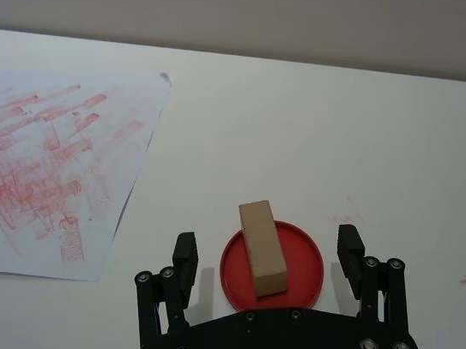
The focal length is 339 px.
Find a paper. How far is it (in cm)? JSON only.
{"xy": [63, 161], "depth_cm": 27.4}
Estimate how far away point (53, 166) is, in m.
0.271
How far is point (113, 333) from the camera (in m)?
0.201
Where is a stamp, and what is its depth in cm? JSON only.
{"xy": [264, 246], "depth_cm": 19.7}
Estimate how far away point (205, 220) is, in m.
0.246
